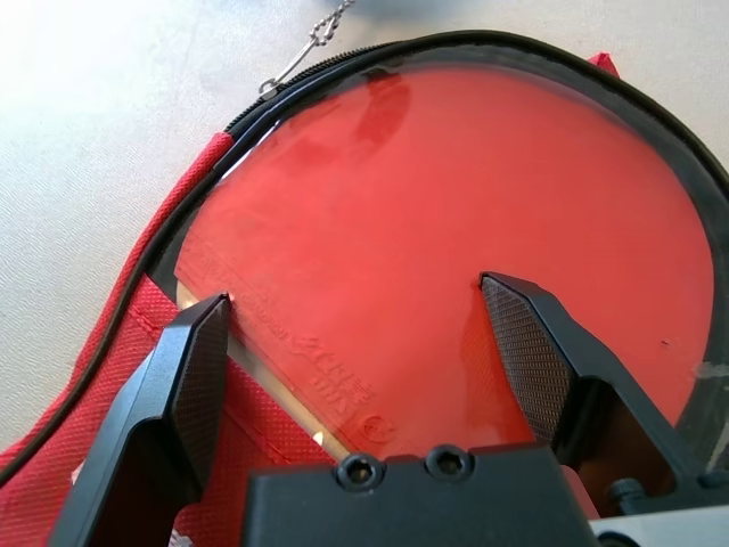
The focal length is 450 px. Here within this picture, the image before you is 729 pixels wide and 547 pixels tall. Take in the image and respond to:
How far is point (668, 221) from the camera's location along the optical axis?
13.6 centimetres

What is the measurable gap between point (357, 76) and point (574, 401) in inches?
4.73

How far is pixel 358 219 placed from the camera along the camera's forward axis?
5.31 inches

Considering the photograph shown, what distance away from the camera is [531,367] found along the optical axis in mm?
100

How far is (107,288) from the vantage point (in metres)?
0.135

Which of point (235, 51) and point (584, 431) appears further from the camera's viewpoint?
point (235, 51)

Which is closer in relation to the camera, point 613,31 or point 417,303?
point 417,303

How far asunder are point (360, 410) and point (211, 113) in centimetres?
11.3

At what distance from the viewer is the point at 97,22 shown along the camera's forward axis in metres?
0.168

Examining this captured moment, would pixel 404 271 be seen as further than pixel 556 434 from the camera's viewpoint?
Yes

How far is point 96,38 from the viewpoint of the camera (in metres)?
0.166

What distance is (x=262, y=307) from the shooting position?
0.125m

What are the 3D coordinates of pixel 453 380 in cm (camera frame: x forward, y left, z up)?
(12.0, -2.6, -2.8)

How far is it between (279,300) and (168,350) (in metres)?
0.039

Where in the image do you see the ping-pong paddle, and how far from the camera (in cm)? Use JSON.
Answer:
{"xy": [456, 228], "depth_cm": 13.5}

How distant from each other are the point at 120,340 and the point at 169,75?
0.100 m

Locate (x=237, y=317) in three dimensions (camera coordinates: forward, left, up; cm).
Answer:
(12.4, 3.3, -1.2)

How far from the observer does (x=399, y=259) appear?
13.1cm
